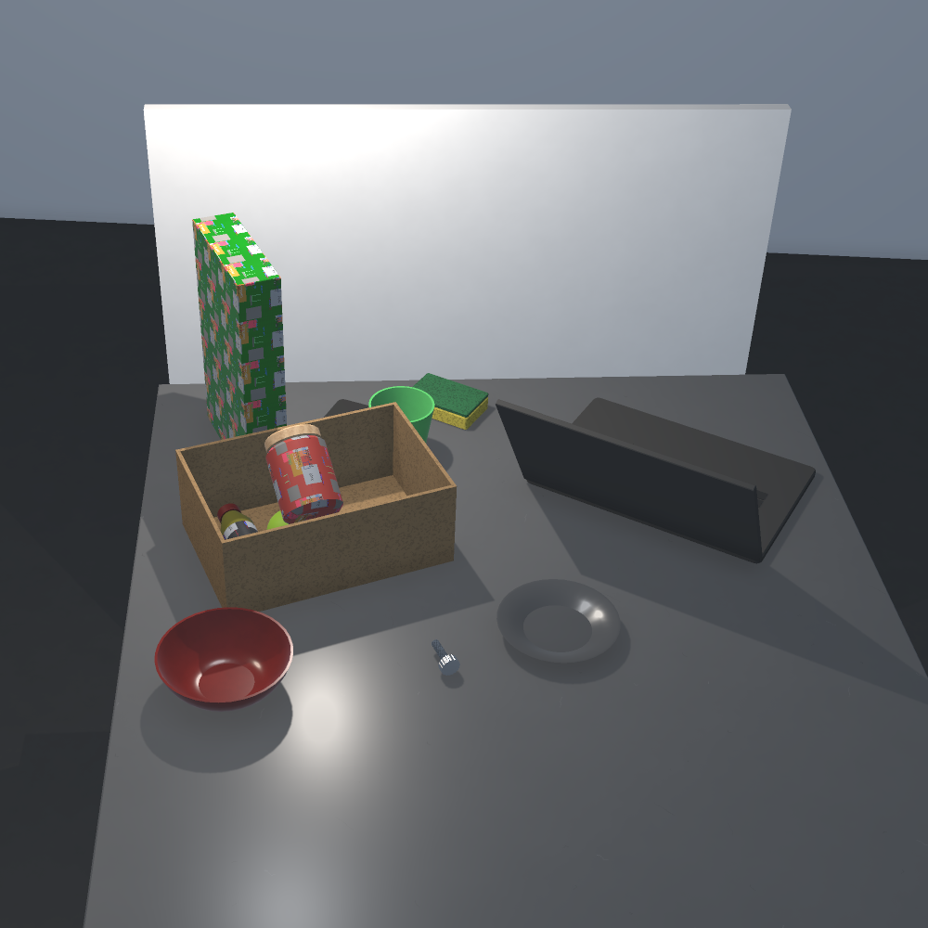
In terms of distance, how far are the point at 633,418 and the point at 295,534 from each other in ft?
2.01

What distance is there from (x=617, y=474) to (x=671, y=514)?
0.313ft

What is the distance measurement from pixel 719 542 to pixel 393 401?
49.7 centimetres

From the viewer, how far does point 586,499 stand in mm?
2027

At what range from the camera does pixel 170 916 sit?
58.12 inches

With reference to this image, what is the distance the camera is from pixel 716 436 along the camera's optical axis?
7.067ft

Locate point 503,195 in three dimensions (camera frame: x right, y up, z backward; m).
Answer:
(0.061, 0.418, -2.336)

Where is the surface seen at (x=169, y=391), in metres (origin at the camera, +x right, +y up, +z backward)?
(-0.435, 0.108, -2.219)

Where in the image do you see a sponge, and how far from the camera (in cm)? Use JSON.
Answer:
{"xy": [454, 400], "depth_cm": 217.5}

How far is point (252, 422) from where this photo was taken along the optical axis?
1972 millimetres

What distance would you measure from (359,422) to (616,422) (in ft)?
1.32

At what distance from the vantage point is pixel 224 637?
5.804 ft

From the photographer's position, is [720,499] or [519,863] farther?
[720,499]

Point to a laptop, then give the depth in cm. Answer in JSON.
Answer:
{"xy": [660, 477], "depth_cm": 184.5}

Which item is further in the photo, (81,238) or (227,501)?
(81,238)

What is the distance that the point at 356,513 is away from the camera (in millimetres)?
1814

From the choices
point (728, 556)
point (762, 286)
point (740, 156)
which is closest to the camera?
point (728, 556)

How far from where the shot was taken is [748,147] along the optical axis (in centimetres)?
232.3

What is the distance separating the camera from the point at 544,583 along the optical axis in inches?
73.75
